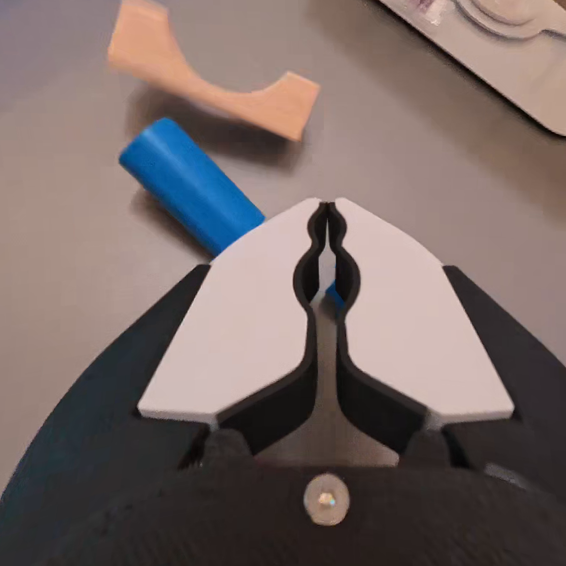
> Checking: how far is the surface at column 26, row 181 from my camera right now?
19.2cm
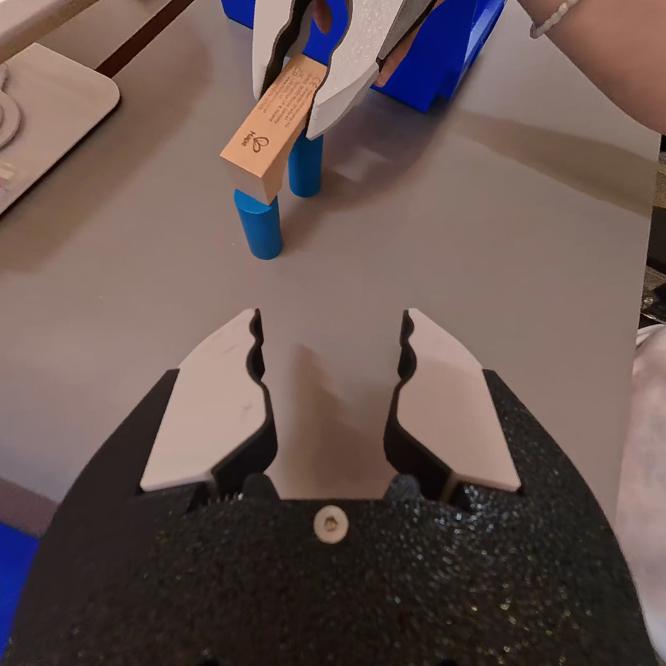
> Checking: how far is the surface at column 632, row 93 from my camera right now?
22.7cm
